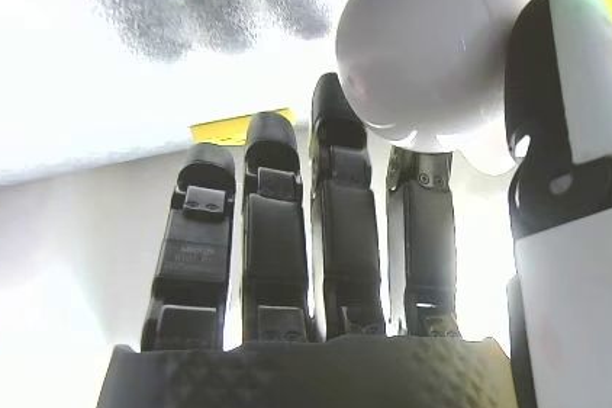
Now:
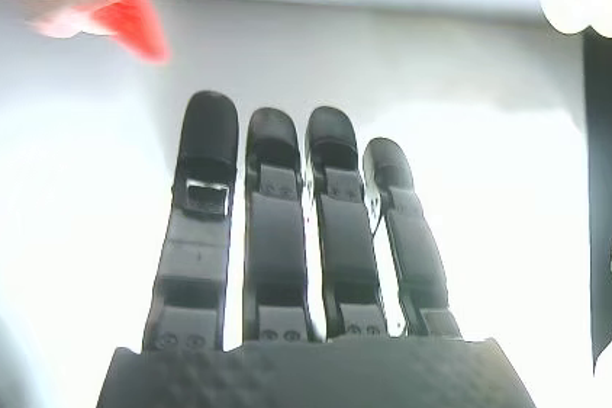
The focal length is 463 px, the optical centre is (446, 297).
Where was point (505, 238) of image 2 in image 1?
[490, 332]
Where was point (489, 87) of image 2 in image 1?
[455, 173]
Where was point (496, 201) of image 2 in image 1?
[476, 294]
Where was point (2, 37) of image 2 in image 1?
out of view
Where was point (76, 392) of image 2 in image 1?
out of view
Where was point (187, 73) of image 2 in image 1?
[118, 234]
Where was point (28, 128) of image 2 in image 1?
out of view
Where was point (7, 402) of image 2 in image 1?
out of view
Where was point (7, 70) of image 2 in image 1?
out of view
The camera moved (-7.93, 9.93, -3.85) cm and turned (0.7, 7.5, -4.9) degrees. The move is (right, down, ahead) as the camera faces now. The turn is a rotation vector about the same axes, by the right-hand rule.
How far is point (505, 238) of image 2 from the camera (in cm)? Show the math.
Same point in image 1: (490, 332)
Lens distortion: small
Without the rotation = (490, 332) rotated by (-0.7, -7.5, 4.9) degrees = (426, 339)
Parallax in y = 339 - 238 = 101 px
Pixels from centre = 339 - 297 = 42 px
Depth = (focal length · move down - pixels from centre · move ahead) / parallax = (463 · 9.93 - 42 · (-3.85)) / 101 = (4597.59 - (-161.7)) / 101 = 4759.29 / 101 = 47.1 cm
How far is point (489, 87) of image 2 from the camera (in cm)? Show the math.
Same point in image 1: (455, 173)
Lens distortion: small
Without the rotation = (455, 173) rotated by (-0.7, -7.5, 4.9) degrees = (405, 177)
Parallax in y = 177 - 87 = 90 px
Pixels from centre = 177 - 297 = -120 px
Depth = (focal length · move down - pixels from centre · move ahead) / parallax = (463 · 9.93 - (-120) · (-3.85)) / 90 = (4597.59 - 462) / 90 = 4135.59 / 90 = 46.0 cm
